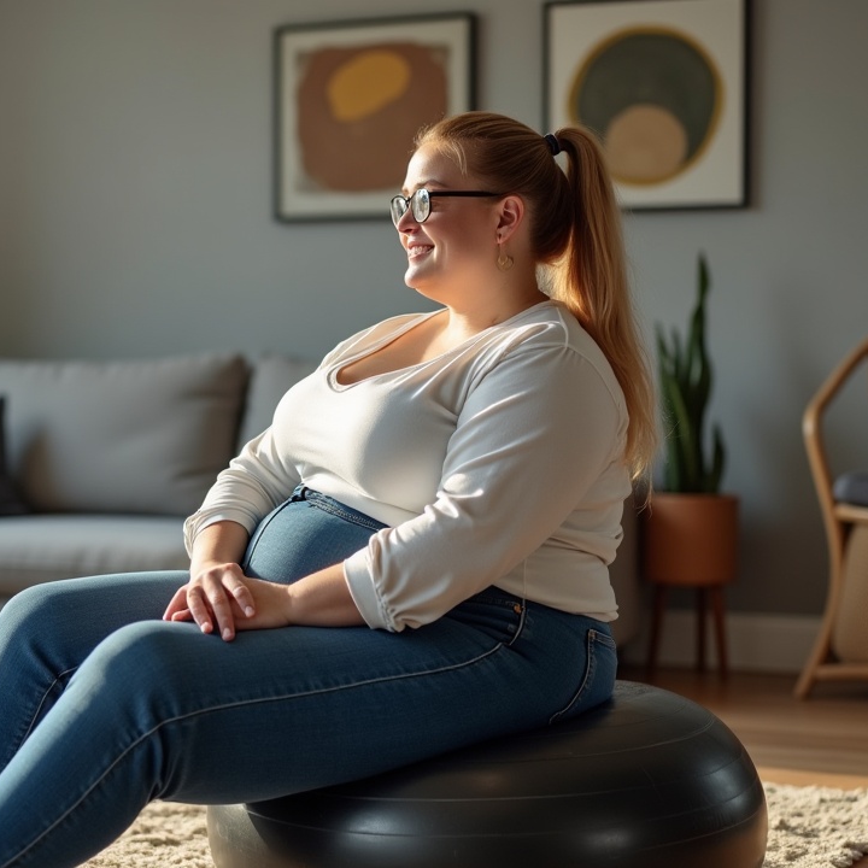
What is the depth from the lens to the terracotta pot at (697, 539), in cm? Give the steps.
Edge pixels: (692, 494), (692, 587)
Real size parallel to the image plane ≈ 24.2 cm
Size in the image = 587 - 494 = 93 px
Focal length ≈ 1500 px
Depth = focal length × real size / size in the image = 1500 × 24.2 / 93 = 390.3 cm
